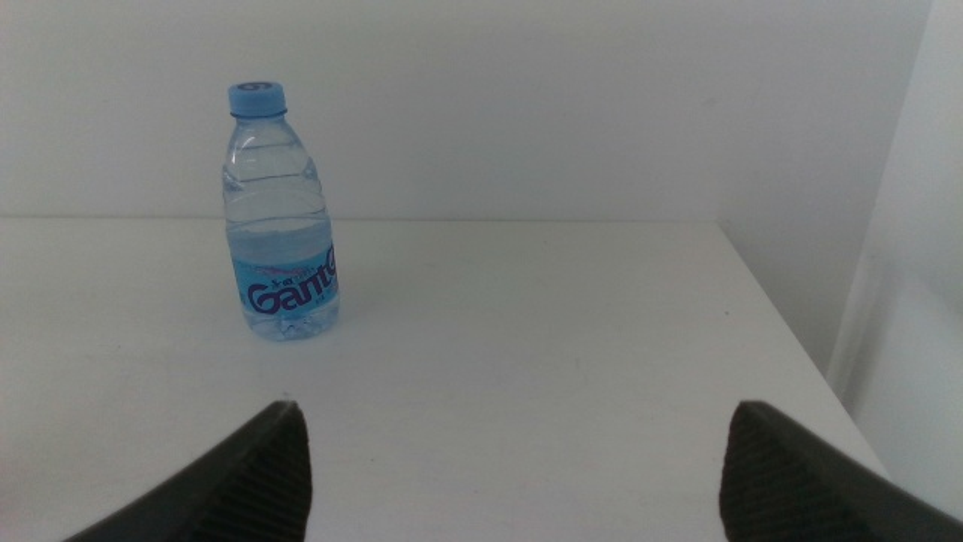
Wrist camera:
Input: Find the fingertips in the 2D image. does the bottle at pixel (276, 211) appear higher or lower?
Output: The bottle at pixel (276, 211) is higher in the 2D image.
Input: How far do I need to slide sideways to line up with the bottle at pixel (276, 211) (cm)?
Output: Roughly 13.3 centimetres to the left.
